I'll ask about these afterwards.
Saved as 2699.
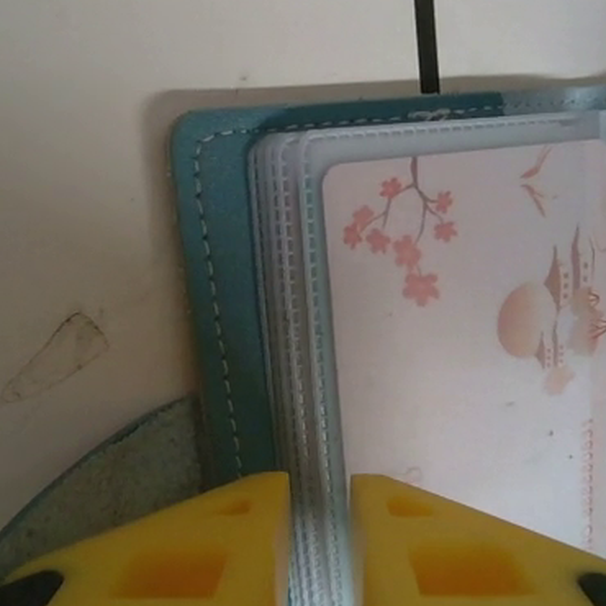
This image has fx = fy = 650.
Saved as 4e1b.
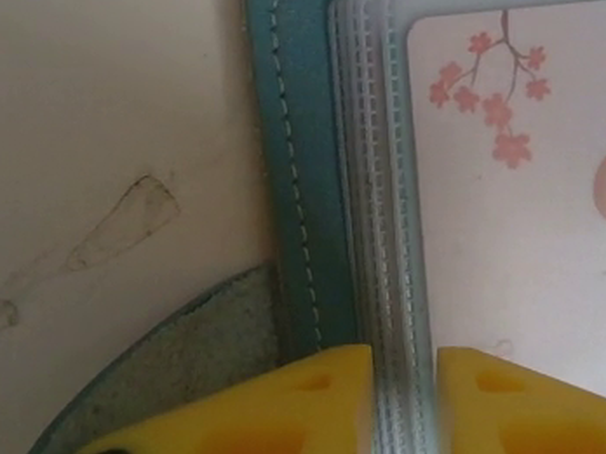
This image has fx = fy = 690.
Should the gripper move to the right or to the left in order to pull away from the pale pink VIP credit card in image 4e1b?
left
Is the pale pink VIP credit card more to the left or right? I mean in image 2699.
right
